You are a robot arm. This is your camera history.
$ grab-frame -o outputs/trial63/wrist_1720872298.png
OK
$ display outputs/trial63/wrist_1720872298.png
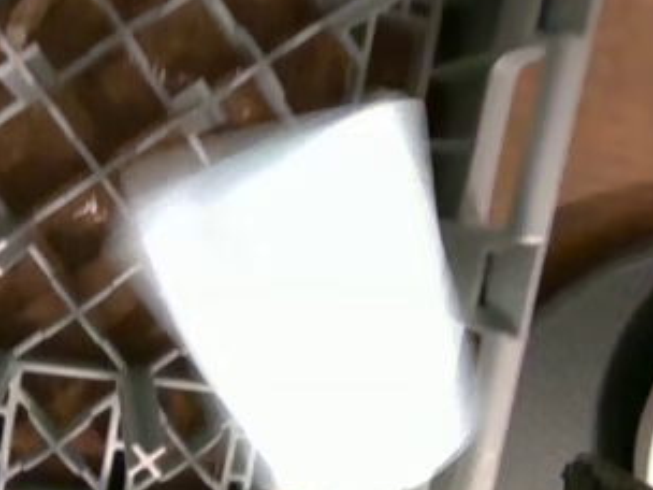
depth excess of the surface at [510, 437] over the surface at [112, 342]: 2.7 inches
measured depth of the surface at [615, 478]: 3.4 inches
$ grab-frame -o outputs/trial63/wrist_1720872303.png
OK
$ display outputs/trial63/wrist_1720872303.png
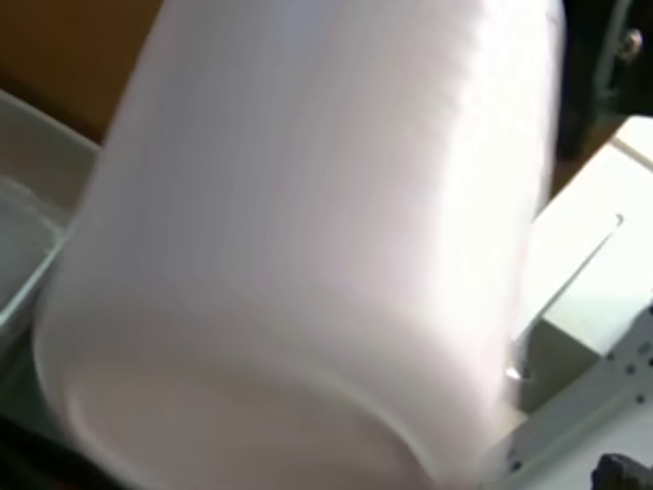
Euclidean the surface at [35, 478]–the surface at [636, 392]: 15.8 inches
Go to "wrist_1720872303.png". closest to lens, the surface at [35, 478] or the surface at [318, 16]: the surface at [318, 16]
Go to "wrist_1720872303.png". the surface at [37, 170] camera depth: 28.7 inches
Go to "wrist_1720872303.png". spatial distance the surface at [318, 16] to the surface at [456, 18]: 0.7 inches
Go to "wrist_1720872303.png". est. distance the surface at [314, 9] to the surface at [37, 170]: 28.3 inches
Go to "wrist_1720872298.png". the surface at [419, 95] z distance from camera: 11.8 inches
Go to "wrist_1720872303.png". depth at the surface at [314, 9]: 3.3 inches
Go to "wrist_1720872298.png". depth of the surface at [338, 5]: 10.7 inches
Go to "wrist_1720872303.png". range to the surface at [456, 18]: 3.4 inches
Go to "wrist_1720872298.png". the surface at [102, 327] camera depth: 10.9 inches
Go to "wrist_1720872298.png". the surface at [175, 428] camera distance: 11.2 inches
